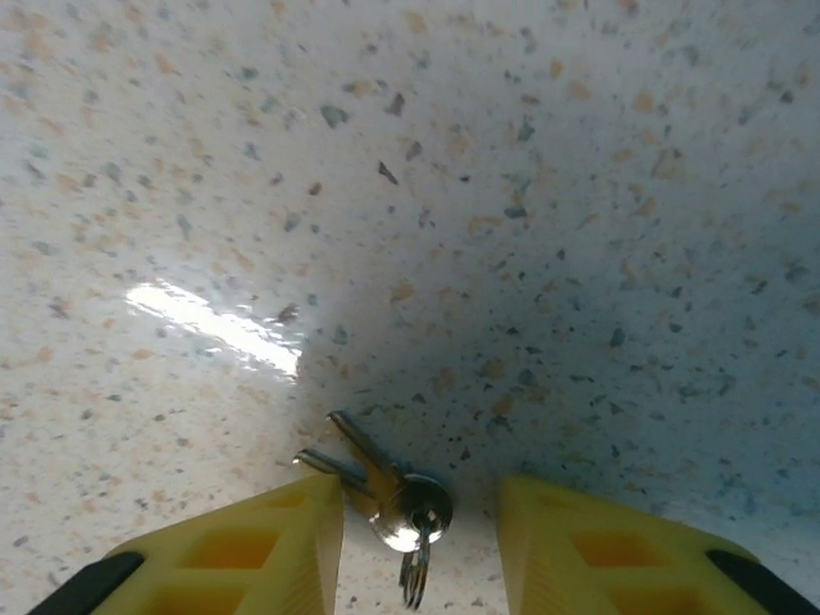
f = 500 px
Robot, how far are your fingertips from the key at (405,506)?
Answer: 0.3 cm
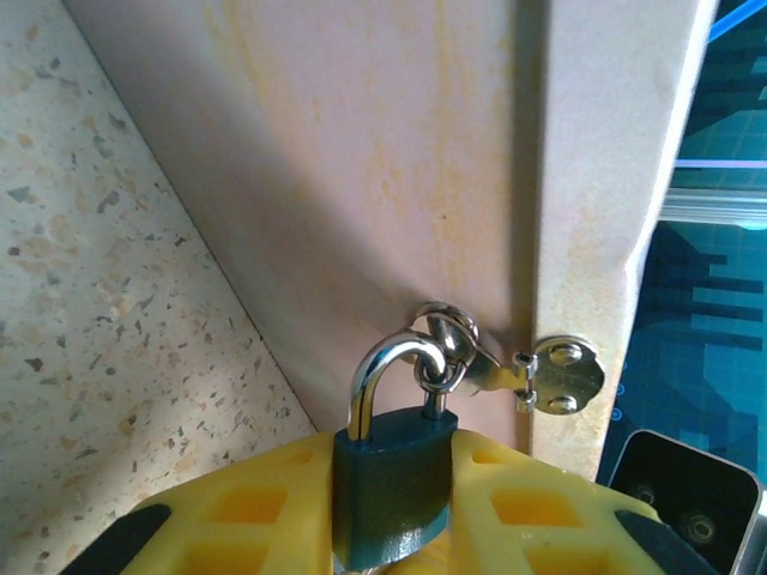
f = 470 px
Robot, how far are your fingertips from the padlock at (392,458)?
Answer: 1.2 cm
